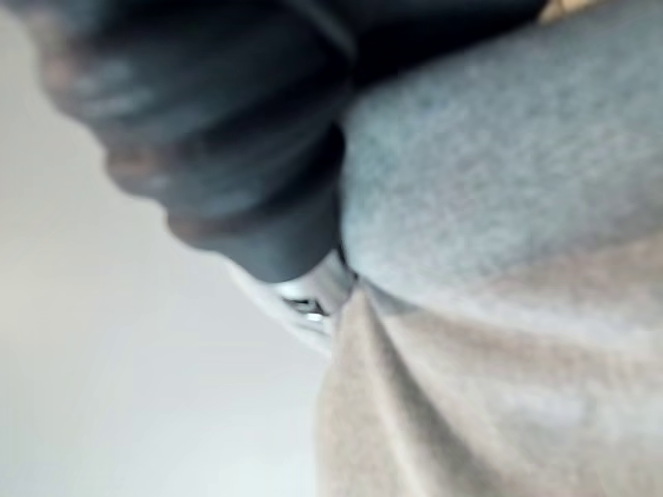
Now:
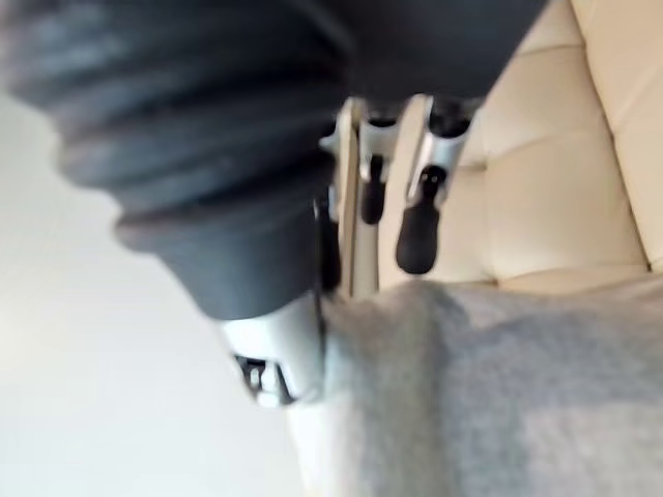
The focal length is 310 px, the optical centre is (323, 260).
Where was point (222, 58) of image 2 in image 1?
on the gripper
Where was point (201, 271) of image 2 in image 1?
moved
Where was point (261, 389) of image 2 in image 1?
on the gripper
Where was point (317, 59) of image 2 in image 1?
on the gripper
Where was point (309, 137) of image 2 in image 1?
on the gripper
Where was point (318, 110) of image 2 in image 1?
on the gripper
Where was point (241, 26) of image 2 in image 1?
on the gripper
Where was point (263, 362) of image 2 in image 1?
on the gripper
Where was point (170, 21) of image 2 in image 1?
on the gripper
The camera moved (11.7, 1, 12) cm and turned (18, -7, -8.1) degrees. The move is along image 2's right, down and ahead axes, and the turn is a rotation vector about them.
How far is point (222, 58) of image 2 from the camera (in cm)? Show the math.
Same point in image 1: it moves with the camera, so can't triangulate
Estimated depth ~ 4.4 cm
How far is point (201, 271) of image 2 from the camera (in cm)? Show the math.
Same point in image 1: it moved, so can't triangulate
Estimated depth ~ 6.0 cm
